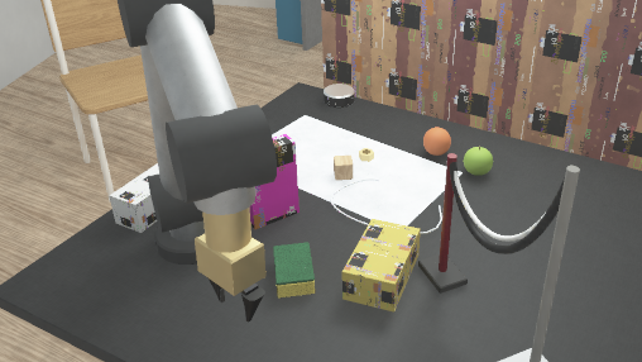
distance camera the block at (x=343, y=167)
Give it in millimetres.
=> 1475
Find the distance between the ball at (x=436, y=141) and the camera. Give it in millimetres.
=> 1524
What's the z-distance of the box at (x=381, y=265) from the camera? Give it in millimetres.
=> 1157
Is it the sponge at (x=293, y=270) or the spot at pixel (x=201, y=14) that's closer to the camera?
=> spot at pixel (x=201, y=14)
